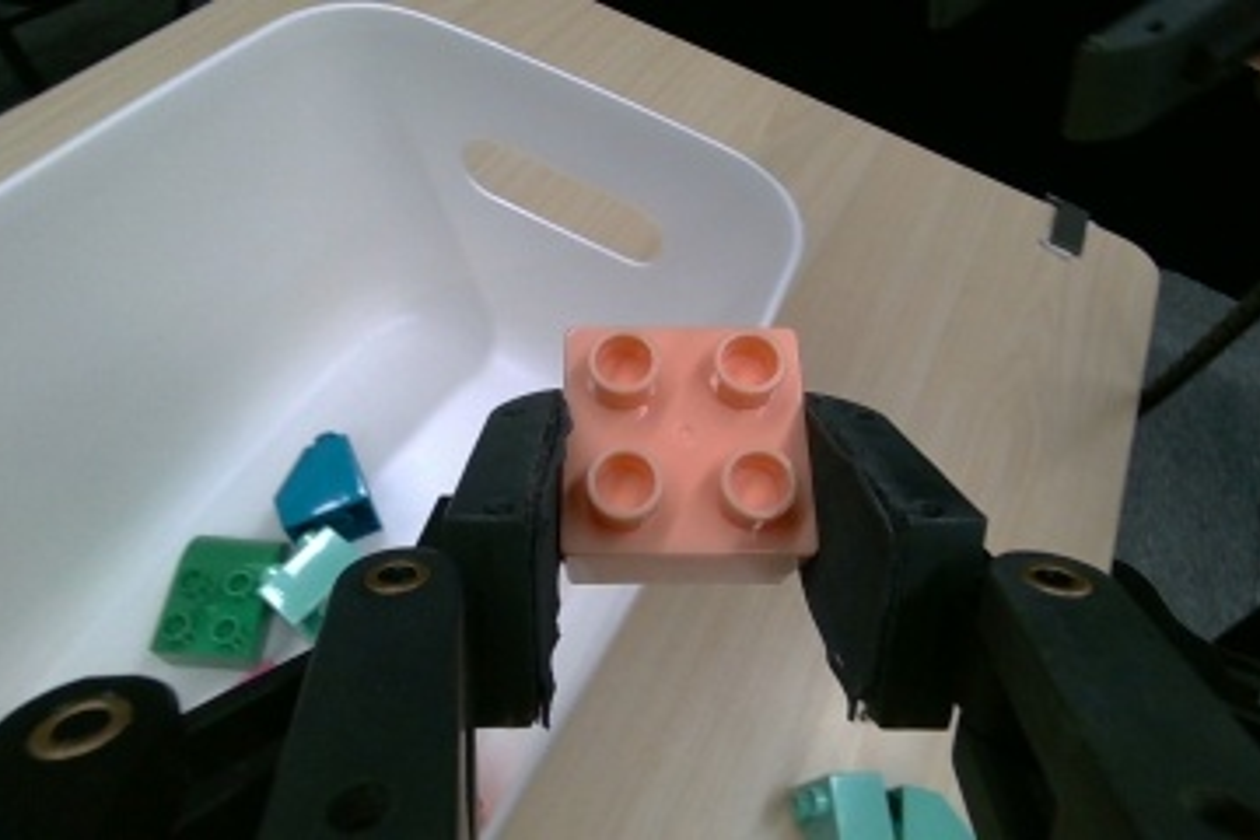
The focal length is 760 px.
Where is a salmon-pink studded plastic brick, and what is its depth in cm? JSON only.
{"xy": [687, 505], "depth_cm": 8.6}
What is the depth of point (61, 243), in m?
0.206
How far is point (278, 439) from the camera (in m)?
0.315
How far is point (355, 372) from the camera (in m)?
0.336
